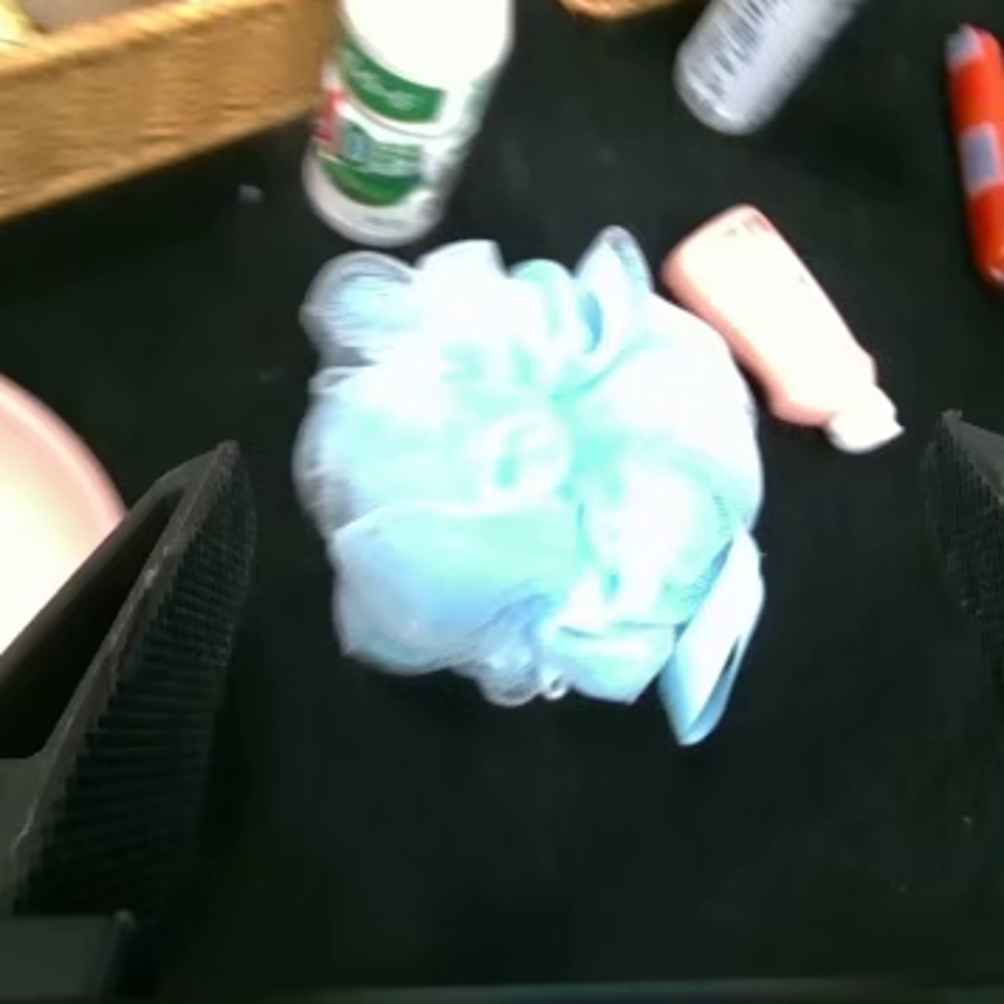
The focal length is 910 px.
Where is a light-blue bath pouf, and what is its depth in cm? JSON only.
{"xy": [531, 469], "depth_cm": 23.0}
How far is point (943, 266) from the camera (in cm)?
45.7
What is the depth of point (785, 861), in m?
0.31
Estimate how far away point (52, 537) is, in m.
0.23
